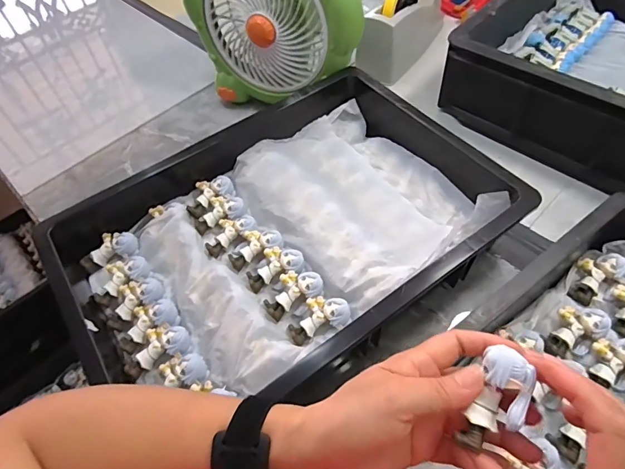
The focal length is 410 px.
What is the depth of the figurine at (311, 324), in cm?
41.1
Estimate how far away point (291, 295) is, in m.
0.41
